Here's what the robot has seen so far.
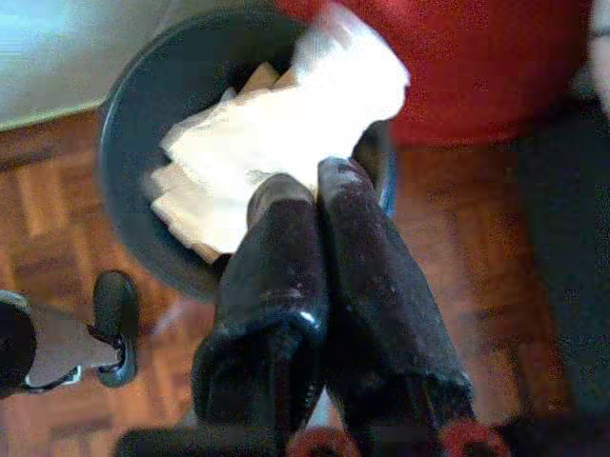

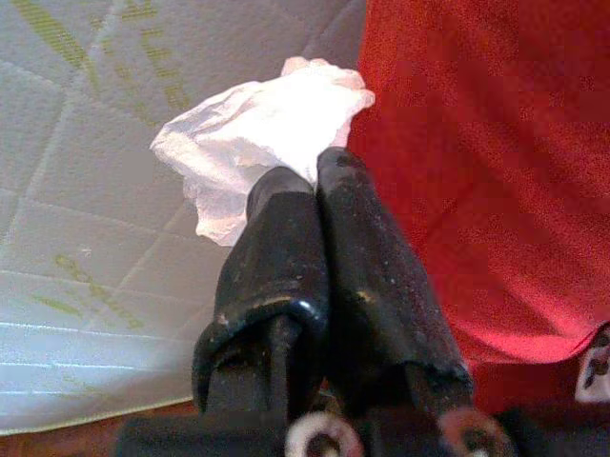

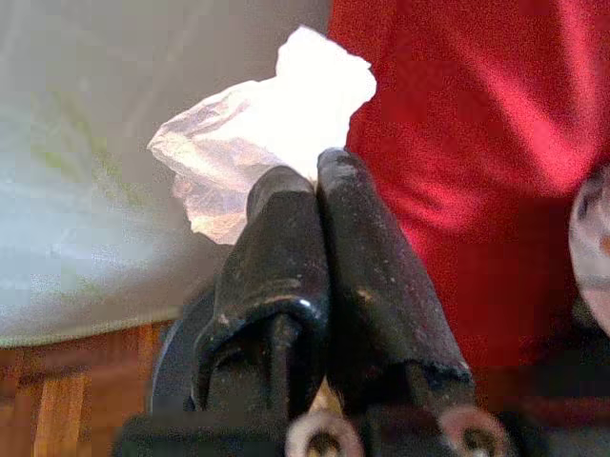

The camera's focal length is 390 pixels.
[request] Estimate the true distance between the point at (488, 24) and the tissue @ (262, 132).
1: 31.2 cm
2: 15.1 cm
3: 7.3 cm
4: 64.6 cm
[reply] 2: 15.1 cm
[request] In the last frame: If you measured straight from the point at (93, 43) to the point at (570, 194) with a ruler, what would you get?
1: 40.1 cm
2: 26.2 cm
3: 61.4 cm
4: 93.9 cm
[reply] 1: 40.1 cm
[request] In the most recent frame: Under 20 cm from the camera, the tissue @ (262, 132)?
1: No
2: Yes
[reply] 2: Yes
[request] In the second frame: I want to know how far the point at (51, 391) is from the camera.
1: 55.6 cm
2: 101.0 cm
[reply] 1: 55.6 cm
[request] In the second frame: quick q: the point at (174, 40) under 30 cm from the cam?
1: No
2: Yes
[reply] 2: Yes
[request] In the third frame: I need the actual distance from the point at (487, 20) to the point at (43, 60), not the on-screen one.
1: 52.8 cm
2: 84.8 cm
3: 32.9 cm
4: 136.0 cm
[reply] 3: 32.9 cm
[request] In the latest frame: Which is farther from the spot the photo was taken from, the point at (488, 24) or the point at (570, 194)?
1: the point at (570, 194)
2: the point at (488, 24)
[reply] 1: the point at (570, 194)
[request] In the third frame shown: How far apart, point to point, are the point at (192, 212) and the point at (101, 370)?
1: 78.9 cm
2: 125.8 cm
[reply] 1: 78.9 cm
